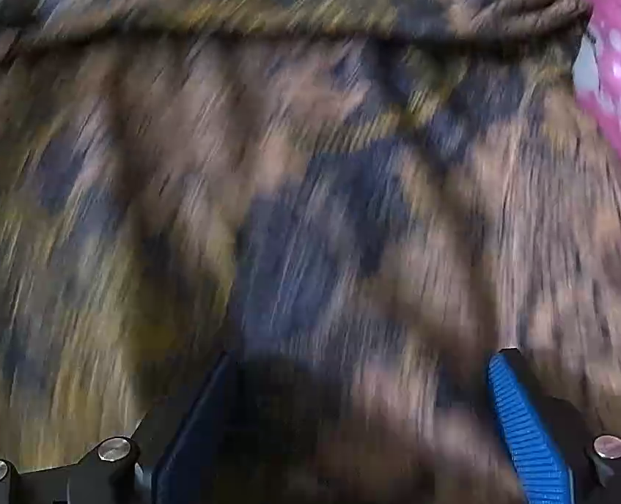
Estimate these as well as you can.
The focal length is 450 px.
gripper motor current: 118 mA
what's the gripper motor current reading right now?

118 mA

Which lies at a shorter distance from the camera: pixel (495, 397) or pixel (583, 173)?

Pixel (495, 397).

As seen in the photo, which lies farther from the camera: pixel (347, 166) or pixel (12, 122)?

Pixel (12, 122).

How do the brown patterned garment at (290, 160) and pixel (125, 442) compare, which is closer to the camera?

Pixel (125, 442).

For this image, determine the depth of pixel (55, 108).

170mm.

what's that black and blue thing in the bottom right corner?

a gripper finger

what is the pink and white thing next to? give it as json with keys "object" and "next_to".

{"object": "pink and white thing", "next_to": "patterned fabric"}

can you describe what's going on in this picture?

a gripper with two open fingers is over a piece of patterned fabric in brown, dark blue and mustard tones. the fabric is wrinkled, with a fold across the top, and the shot is pretty blurry from motion. a bit of something pink and white shows at the upper right.

